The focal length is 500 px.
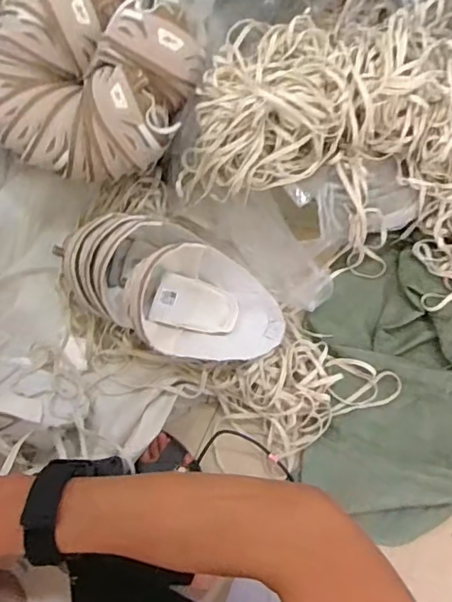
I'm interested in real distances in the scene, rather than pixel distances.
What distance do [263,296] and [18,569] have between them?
0.484m

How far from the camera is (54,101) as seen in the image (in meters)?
0.763

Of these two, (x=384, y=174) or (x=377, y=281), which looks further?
(x=377, y=281)

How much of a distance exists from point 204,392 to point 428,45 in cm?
62.3

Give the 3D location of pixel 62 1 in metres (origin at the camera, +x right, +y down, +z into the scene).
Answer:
(-0.245, -0.450, 0.734)

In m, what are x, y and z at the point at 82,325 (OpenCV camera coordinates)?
(-0.239, 0.041, 0.836)

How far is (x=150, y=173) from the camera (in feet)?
2.768

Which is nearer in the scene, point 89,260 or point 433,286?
point 89,260

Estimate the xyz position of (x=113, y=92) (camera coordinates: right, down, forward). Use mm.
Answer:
(-164, -304, 719)

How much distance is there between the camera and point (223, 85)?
2.298 ft

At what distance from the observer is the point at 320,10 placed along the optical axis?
2.887 feet

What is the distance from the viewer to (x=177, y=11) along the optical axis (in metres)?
0.710

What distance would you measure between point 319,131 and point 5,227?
0.557 meters

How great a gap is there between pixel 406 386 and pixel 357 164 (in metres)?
0.351

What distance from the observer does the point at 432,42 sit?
0.753 metres

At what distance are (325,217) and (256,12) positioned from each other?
35.8cm

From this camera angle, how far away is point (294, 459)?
2.542 feet

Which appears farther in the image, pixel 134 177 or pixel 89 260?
pixel 134 177

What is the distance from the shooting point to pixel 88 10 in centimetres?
75.0

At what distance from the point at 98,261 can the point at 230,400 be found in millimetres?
296

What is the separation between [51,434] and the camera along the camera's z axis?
584 millimetres
